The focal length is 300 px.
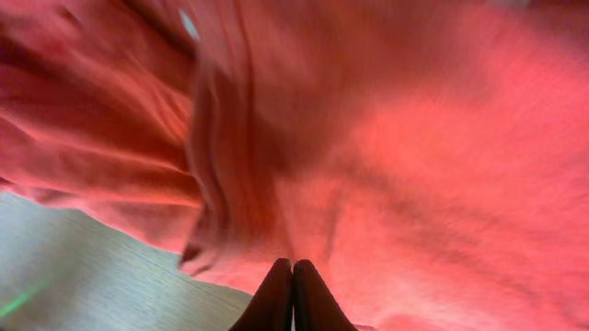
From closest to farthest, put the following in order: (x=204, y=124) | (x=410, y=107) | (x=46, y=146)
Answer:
(x=410, y=107), (x=204, y=124), (x=46, y=146)

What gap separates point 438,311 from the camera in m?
0.126

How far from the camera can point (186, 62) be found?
118mm

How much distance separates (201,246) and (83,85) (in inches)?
3.79

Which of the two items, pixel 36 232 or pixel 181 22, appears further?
pixel 36 232

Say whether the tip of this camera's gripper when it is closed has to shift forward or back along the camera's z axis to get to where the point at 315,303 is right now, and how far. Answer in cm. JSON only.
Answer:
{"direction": "back", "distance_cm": 3.1}

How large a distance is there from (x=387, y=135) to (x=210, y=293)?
0.545 feet

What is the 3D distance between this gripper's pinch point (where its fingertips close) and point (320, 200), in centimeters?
3.8

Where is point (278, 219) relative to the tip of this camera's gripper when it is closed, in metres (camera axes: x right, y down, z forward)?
(-0.006, -0.010, 0.040)

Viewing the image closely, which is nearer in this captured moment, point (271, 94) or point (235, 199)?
point (271, 94)

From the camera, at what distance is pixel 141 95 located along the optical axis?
5.15 inches

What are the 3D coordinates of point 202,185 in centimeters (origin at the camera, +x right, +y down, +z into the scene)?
(-4.0, 0.9, 13.5)

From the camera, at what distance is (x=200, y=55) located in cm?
11.3

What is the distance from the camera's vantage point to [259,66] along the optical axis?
0.356 feet

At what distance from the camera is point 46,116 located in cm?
13.9

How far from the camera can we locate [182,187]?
0.485ft

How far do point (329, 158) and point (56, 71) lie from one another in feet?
0.441

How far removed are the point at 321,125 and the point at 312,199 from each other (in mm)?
32

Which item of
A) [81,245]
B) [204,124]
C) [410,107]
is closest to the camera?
[410,107]

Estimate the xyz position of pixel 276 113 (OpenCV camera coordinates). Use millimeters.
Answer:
(-6, -20, 116)

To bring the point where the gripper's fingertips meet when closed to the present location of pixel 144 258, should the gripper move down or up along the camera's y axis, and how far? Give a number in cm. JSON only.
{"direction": "down", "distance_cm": 3.3}

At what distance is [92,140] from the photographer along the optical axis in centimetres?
14.2

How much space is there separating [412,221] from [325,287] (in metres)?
0.060

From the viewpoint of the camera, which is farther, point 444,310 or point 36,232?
point 36,232

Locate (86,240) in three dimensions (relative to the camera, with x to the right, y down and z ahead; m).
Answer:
(-0.159, 0.058, 0.228)

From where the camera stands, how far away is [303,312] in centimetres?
6.5

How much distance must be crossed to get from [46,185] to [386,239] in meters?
0.184
